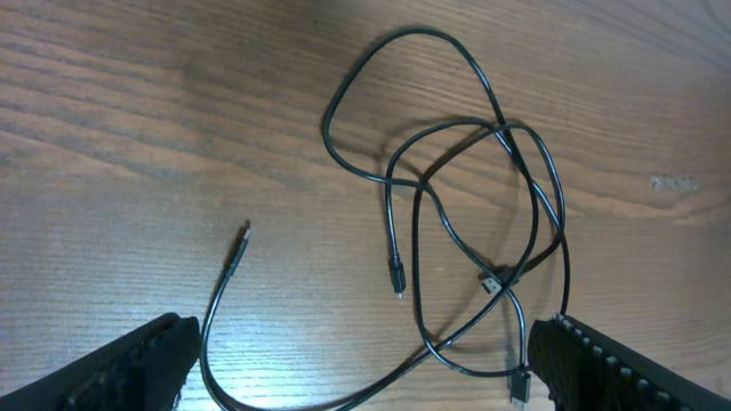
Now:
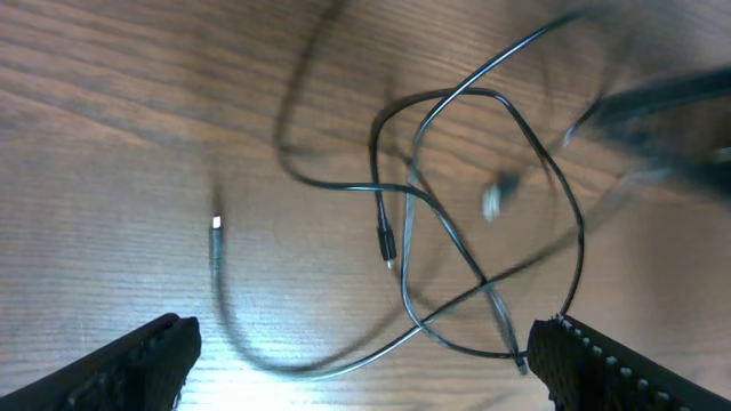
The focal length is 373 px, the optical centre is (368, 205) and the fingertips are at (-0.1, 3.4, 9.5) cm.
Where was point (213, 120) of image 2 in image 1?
[202, 152]
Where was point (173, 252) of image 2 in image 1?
[162, 282]
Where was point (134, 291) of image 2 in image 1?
[123, 322]
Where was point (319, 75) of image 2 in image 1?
[305, 107]
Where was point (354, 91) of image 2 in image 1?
[339, 120]
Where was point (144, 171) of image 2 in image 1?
[133, 202]
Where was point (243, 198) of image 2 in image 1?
[234, 226]
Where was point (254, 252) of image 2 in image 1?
[244, 280]
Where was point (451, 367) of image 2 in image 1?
[445, 389]
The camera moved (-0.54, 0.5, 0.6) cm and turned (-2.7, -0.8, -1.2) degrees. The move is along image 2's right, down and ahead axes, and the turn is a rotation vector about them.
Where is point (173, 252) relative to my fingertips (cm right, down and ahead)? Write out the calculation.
Same point in image 1: (162, 282)
Lens distortion: small
With the camera's turn undone = (162, 282) rotated by (2.7, 0.8, 1.2) degrees = (169, 259)
Shift in y = 259 - 252 = 7 px, too small to triangulate
Depth by eye ≈ 22.6 cm
Right of the camera ≈ -12.0 cm
Down from the camera ≈ 2.9 cm
From the fingertips = (right, down, depth) - fingertips = (-12.0, 2.9, 22.6) - (-0.1, 3.4, 9.5) = (-11.9, -0.5, 13.1) cm
Would the fingertips close on that exact spot? no
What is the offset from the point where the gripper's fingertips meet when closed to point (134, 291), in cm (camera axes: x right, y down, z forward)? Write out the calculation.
Same point in image 1: (123, 322)
Lens distortion: small
With the camera's turn undone = (123, 322) rotated by (2.7, 0.8, 1.2) degrees = (131, 297)
Shift in y = 297 - 291 = 6 px, too small to triangulate
Depth by eye ≈ 22.0 cm
Right of the camera ≈ -14.0 cm
Down from the camera ≈ 5.1 cm
From the fingertips = (right, down, depth) - fingertips = (-14.0, 5.1, 22.0) - (-0.1, 3.4, 9.5) = (-13.9, 1.7, 12.5) cm
Would the fingertips close on that exact spot? no
